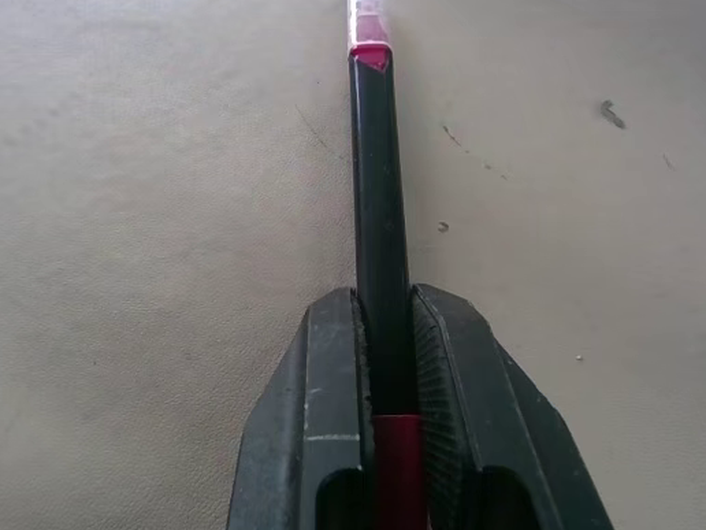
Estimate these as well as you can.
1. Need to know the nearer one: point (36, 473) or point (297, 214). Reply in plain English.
Between point (36, 473) and point (297, 214), the lens is nearest to point (36, 473).
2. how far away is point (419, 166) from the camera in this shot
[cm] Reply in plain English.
Point (419, 166) has a depth from the camera of 11.3 cm.
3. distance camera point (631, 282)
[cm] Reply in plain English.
The distance between the lens and point (631, 282) is 10.4 cm.
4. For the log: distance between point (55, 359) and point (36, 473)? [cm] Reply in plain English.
Point (55, 359) and point (36, 473) sit about 1.9 cm from each other.
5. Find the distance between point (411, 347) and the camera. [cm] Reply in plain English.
The image puts point (411, 347) at a depth of 9.1 cm.
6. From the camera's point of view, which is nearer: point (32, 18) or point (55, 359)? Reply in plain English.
Out of point (32, 18) and point (55, 359), closest to the camera is point (55, 359).
